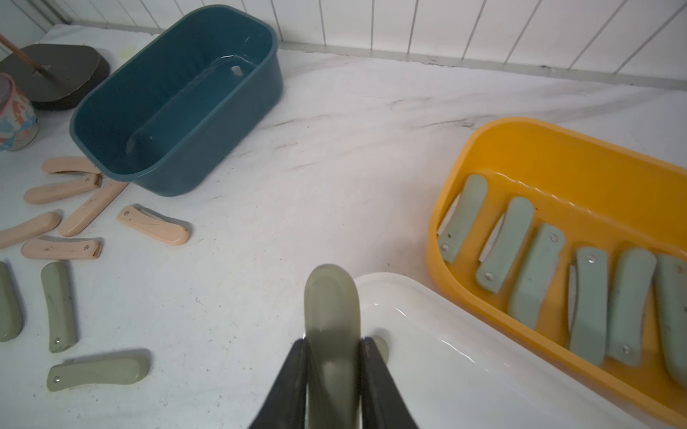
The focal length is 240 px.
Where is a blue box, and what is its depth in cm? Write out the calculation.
Pixel: (237, 127)
Endpoints: (139, 52), (235, 147)
Size in pixels = sqrt((235 - 139)^2 + (147 - 52)^2) = 135 px
Physical size: about 17.0 cm
Distance from the camera = focal length * physical size / size in pixels = 240 * 17.0 / 135 = 30.2 cm
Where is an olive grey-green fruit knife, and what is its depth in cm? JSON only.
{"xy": [331, 298], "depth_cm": 9.2}
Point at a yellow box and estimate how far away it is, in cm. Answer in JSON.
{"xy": [558, 148], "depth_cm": 21.0}
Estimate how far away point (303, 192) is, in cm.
28.3
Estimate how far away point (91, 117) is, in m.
0.290
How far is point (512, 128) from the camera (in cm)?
21.4
